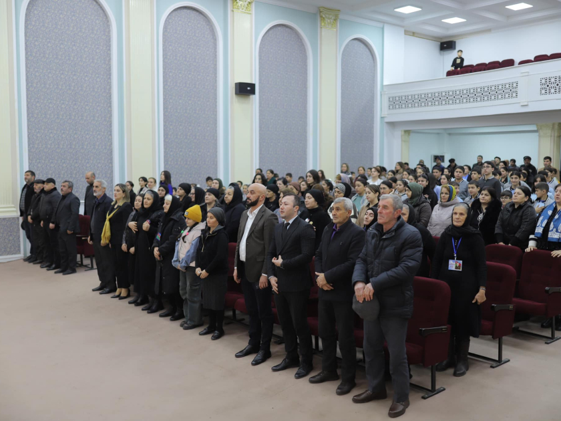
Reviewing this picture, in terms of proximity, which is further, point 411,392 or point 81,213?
point 81,213

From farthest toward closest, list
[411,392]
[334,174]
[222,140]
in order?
[334,174] > [222,140] > [411,392]

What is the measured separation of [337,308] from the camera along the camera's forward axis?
376 centimetres

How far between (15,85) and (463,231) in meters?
8.40

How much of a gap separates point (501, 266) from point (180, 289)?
3201mm

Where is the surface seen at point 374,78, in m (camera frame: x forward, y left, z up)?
(15.02, -2.73, 3.84)

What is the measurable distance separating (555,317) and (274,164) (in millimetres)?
8642

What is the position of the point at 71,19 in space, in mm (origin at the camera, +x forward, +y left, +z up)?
(9974, 3999, 3667)

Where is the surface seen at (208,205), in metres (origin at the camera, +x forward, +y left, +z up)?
(5.61, 0.78, 0.05)

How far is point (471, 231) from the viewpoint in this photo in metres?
3.95

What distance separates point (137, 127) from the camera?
10.7 meters

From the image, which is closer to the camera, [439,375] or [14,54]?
[439,375]

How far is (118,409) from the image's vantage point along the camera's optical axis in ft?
12.0

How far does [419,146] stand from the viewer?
18.1 metres

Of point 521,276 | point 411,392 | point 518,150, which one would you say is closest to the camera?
point 411,392

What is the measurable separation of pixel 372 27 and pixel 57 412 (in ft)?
44.9

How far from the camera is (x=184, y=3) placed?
1122 centimetres

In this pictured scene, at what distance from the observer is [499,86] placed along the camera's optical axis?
12526mm

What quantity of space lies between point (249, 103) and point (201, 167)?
6.50 ft

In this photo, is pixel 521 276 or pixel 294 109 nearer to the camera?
pixel 521 276

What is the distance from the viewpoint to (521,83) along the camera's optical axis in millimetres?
12037

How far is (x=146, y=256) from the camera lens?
6017 mm

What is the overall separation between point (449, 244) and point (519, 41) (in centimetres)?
1438
